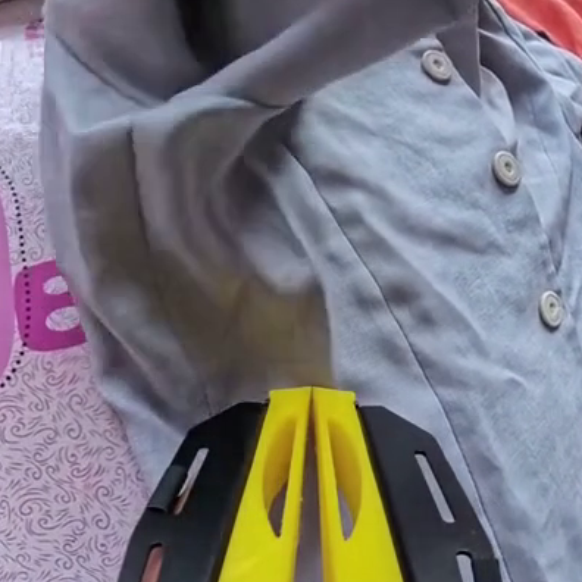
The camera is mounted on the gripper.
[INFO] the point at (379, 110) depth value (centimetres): 23.2
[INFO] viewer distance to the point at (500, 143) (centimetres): 25.2
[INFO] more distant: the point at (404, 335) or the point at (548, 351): point at (548, 351)
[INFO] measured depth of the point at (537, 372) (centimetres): 21.3
